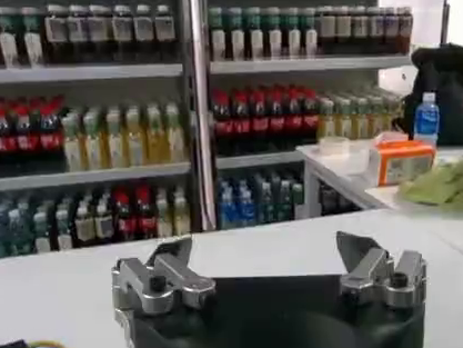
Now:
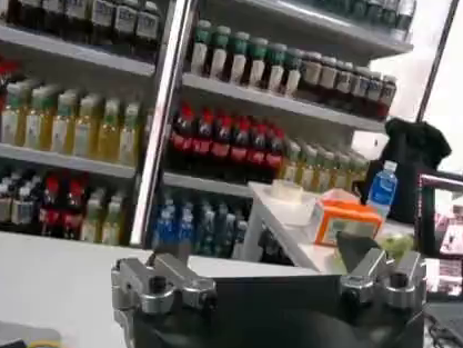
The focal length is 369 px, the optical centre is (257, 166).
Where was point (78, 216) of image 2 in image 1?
[152, 218]
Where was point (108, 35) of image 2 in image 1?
[133, 48]
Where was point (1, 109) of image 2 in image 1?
[63, 142]
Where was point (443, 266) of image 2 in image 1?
out of view
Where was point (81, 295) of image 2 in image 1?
[214, 271]
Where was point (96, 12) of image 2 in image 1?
[117, 30]
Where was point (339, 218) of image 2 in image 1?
[395, 158]
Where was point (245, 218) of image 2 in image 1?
[299, 180]
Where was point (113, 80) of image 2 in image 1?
[148, 88]
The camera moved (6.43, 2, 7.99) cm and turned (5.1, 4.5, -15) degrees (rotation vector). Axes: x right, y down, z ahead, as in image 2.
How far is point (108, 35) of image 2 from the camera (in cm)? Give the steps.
Match in image 1: (133, 48)
Lens distortion: small
With the camera's turn undone = (133, 48) rotated by (-5.1, -4.5, 15) degrees = (135, 49)
Disparity in x = 135 - 108 = 27 px
Pixels from centre = 135 - 257 = -122 px
Depth = (focal length * move right - pixels from centre * move ahead) / disparity = (369 * 6.43 - (-122) * 7.99) / 27 = (2372.67 - (-974.78)) / 27 = 3347.45 / 27 = 124.0 cm
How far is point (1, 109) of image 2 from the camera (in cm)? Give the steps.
Match in image 1: (63, 142)
Lens distortion: small
With the camera's turn undone = (63, 142) rotated by (-5.1, -4.5, 15) degrees = (36, 119)
Disparity in x = 36 - 1 = 35 px
Pixels from centre = 36 - 257 = -221 px
Depth = (focal length * move right - pixels from centre * move ahead) / disparity = (369 * 6.43 - (-221) * 7.99) / 35 = (2372.67 - (-1765.79)) / 35 = 4138.46 / 35 = 118.2 cm
